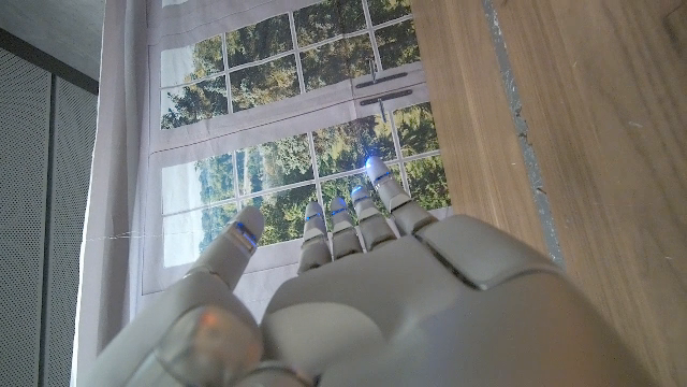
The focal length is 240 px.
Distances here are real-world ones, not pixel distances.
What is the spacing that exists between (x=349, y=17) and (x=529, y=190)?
0.577 m

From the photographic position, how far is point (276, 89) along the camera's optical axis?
0.615 m

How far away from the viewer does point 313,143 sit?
576mm

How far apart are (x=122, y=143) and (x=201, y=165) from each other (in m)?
0.225

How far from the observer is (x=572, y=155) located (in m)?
0.210

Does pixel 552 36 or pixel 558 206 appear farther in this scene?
pixel 558 206

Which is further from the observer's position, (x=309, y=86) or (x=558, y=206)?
(x=309, y=86)

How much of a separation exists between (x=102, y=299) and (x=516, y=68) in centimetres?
85.1

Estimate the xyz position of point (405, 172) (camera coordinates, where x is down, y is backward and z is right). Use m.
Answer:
(-0.055, -0.539, 0.150)

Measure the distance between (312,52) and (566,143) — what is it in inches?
22.44

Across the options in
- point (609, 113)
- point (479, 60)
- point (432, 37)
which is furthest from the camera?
point (432, 37)

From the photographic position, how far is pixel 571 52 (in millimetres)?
198

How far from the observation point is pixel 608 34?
0.556ft

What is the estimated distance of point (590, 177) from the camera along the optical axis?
0.649ft

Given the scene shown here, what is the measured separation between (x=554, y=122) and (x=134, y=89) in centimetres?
90.6

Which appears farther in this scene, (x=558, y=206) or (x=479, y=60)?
(x=479, y=60)

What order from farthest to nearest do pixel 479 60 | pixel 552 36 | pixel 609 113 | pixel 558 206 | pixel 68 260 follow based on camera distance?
pixel 68 260
pixel 479 60
pixel 558 206
pixel 552 36
pixel 609 113

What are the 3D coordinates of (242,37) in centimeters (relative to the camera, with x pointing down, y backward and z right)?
(-40.8, -65.8, -26.3)

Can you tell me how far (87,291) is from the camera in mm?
547

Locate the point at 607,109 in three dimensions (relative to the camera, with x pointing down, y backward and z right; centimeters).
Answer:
(-6.1, -17.7, 19.8)

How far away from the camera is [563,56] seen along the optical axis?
0.675 ft

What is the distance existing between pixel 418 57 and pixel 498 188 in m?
0.385

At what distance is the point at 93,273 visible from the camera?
21.83 inches
